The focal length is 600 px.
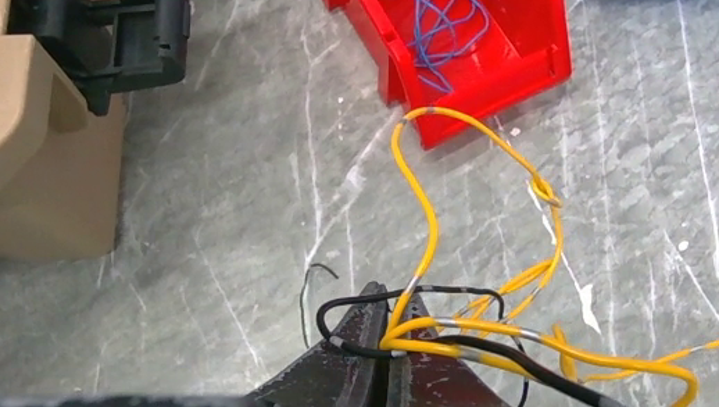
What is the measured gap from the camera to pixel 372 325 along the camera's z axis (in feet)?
0.363

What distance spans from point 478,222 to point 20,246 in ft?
0.910

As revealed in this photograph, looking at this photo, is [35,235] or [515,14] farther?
[515,14]

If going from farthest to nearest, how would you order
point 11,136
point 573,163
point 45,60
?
point 573,163
point 45,60
point 11,136

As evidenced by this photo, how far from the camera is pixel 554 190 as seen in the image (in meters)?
0.412

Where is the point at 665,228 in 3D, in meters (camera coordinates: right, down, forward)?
(0.216, 0.017, 0.401)

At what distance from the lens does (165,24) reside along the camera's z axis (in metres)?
0.280

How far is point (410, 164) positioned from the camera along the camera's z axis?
0.420m

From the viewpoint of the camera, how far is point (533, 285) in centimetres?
38.9

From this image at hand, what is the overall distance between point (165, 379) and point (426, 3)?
0.320 meters

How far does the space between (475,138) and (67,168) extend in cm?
25.6

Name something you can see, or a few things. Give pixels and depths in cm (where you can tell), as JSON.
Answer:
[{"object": "red bin", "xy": [486, 99], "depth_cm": 39.5}, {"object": "black cable", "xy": [439, 289]}, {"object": "yellow cables", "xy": [632, 367]}]

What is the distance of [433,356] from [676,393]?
347 millimetres

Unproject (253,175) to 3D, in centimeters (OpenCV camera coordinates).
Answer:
(-7.1, -1.8, 42.0)

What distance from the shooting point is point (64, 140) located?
320mm

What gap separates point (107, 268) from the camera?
1.313 ft

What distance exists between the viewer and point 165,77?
289mm

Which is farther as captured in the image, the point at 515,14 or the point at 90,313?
the point at 515,14
